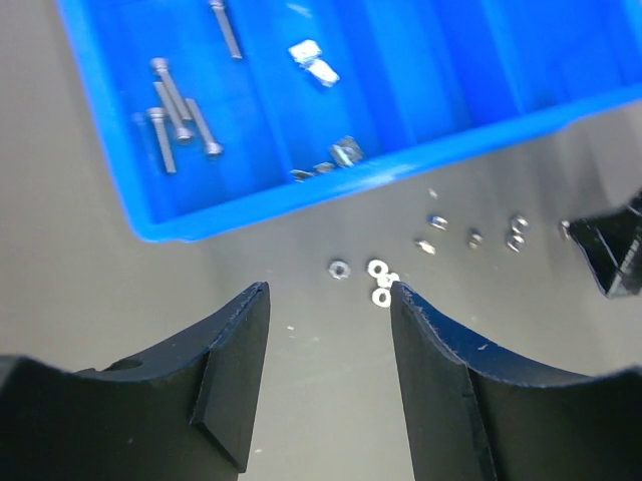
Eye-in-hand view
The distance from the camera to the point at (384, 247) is 31 centimetres.
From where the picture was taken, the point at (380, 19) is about 32 centimetres away.
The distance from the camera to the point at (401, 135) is 27 centimetres.
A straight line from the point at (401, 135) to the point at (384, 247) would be 9 centimetres long.
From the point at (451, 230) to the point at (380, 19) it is 18 centimetres.
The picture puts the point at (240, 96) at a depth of 30 centimetres.
